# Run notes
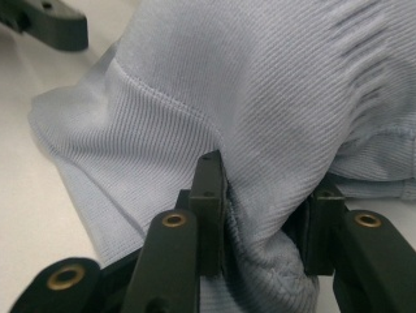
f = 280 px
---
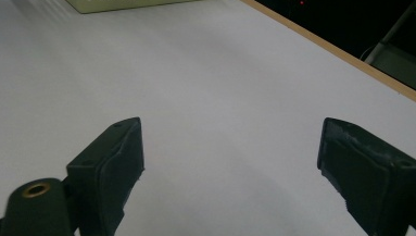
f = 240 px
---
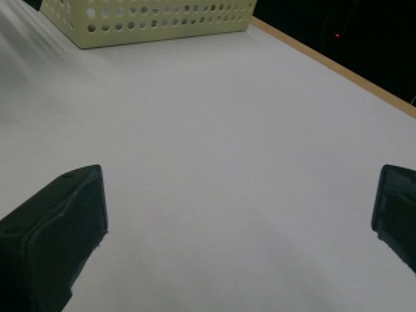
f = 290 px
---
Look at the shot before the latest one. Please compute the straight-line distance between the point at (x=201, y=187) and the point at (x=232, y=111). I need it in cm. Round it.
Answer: 9 centimetres
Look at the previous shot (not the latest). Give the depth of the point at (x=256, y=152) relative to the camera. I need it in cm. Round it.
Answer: 20 centimetres
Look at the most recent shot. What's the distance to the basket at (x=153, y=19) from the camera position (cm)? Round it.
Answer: 33 centimetres
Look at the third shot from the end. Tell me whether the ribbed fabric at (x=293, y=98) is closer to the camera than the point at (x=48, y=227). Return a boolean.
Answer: true
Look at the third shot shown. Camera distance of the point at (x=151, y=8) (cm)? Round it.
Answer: 32 centimetres
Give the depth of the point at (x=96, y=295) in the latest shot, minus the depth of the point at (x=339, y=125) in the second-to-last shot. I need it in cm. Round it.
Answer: 5 centimetres
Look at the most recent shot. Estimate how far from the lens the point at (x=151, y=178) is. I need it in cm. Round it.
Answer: 20 centimetres
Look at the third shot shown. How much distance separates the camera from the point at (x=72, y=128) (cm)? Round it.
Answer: 22 centimetres
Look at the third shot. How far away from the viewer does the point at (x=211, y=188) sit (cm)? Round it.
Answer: 20 centimetres
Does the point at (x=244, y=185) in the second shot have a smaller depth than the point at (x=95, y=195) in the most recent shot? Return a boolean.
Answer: false
